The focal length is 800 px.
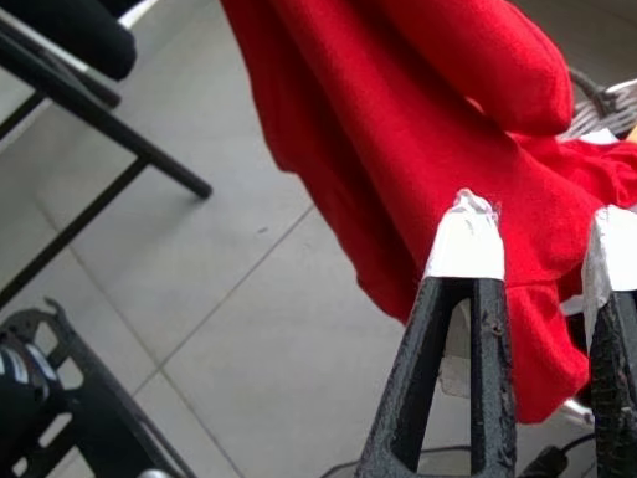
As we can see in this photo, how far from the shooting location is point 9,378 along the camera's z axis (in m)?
0.624

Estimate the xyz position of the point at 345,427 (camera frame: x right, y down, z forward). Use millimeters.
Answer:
(40, 250, 1079)

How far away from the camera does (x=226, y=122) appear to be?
1.539 m

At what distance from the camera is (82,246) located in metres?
1.578

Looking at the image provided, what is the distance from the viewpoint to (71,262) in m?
1.573

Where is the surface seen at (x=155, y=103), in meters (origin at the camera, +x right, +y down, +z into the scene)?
(-0.305, -0.264, 1.678)

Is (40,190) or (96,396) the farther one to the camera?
(40,190)

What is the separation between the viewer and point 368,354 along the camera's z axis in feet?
3.642

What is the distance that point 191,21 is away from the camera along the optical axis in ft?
5.801

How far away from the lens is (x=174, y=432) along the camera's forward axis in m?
1.261

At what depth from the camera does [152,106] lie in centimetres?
168.2

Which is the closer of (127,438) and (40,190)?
(127,438)

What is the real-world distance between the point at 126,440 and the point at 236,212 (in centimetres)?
81.6

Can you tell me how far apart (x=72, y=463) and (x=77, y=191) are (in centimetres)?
109.4

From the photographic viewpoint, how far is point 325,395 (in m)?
1.120

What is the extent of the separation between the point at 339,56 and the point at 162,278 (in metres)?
1.099

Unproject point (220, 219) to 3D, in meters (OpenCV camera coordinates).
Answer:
(-0.155, -0.033, 1.410)

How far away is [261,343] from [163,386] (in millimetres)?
187

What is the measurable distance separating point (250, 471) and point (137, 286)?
1.434ft

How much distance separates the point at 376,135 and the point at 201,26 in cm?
145.4
